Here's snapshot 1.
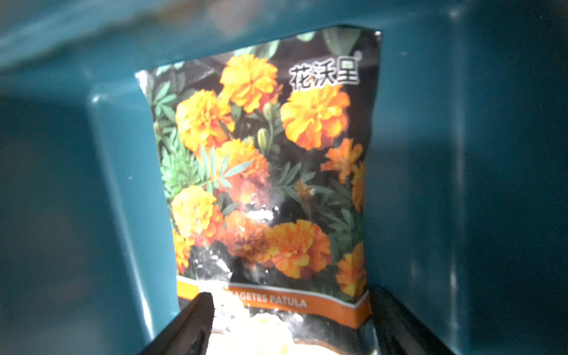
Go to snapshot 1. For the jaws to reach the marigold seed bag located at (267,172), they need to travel 0.8cm left, 5.3cm up and 1.5cm forward.
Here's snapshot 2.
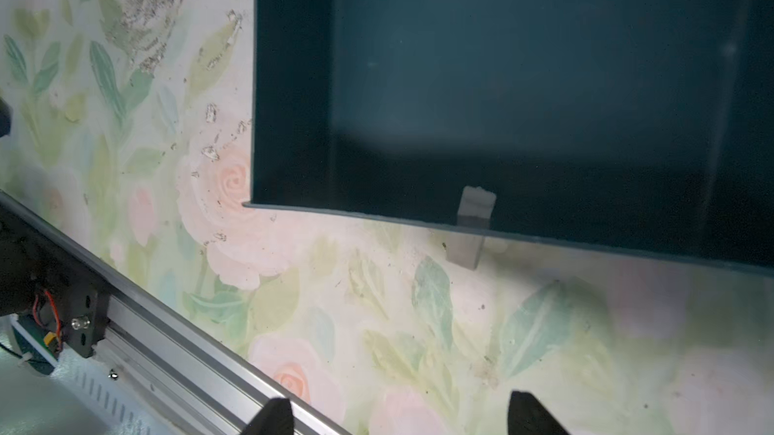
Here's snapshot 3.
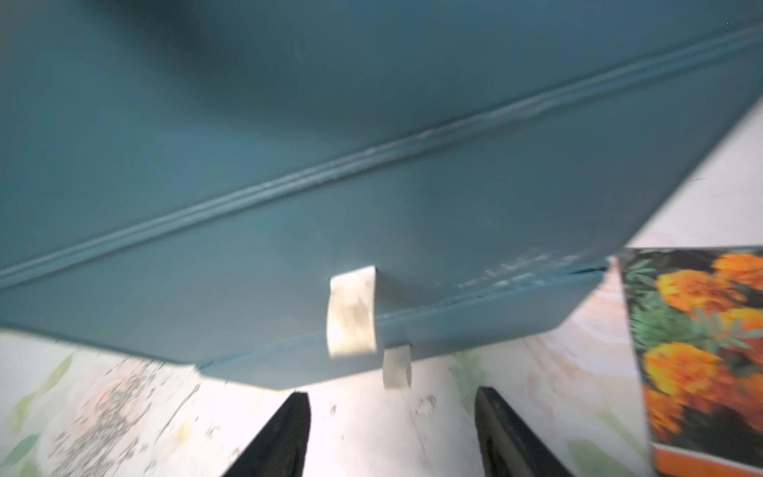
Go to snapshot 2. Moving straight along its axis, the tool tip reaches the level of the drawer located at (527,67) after 10.1cm.
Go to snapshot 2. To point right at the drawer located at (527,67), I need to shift 6.2cm right and 7.8cm up.
